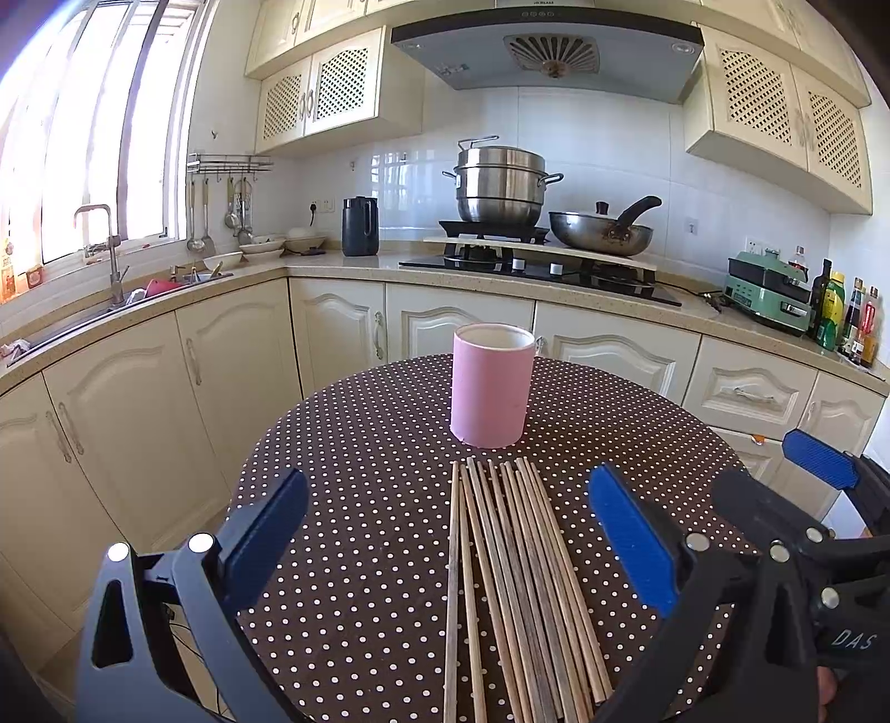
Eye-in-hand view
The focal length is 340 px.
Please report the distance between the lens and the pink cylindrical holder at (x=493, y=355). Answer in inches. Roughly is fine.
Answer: about 12 inches
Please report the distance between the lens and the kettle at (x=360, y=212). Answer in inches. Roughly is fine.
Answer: about 45 inches
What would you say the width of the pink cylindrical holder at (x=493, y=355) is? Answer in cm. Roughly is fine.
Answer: about 8 centimetres
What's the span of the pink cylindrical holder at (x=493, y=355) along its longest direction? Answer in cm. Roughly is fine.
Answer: about 13 centimetres
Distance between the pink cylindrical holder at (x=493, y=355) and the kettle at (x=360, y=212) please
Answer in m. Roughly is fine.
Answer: about 1.08 metres
